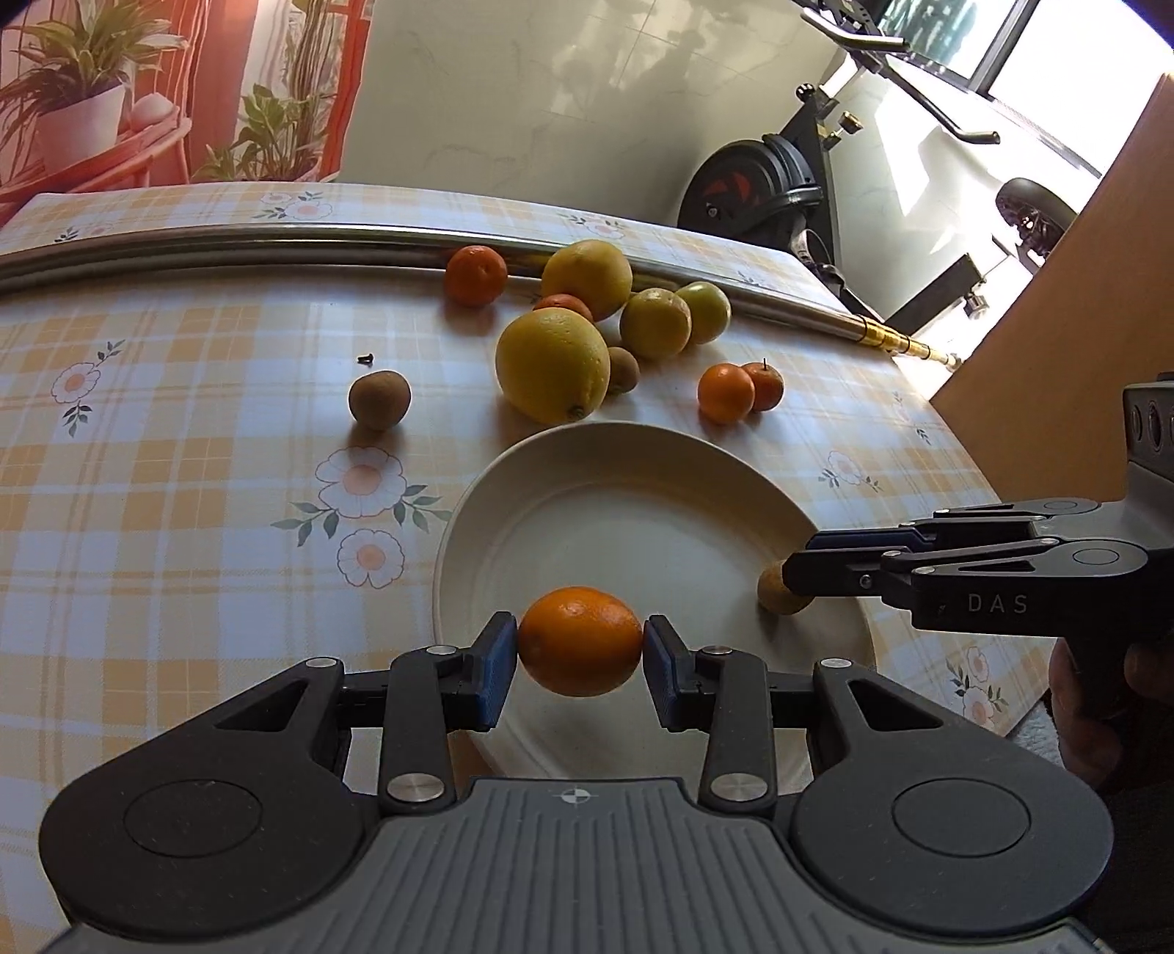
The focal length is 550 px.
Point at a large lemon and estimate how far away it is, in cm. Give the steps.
Pixel: (552, 362)
Opposite edges: (497, 377), (608, 355)
Apparent span = √((608 - 497)² + (377 - 355)²) = 113 px
Real span ≈ 5.4 cm
Depth = focal length × real span / apparent span = 550 × 5.4 / 113 = 26.3 cm
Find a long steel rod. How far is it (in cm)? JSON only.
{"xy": [246, 243], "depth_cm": 26.8}
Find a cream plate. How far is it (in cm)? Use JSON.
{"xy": [658, 518], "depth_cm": 26.2}
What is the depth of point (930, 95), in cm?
85.4
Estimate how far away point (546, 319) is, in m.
0.253
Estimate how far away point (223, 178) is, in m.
0.661
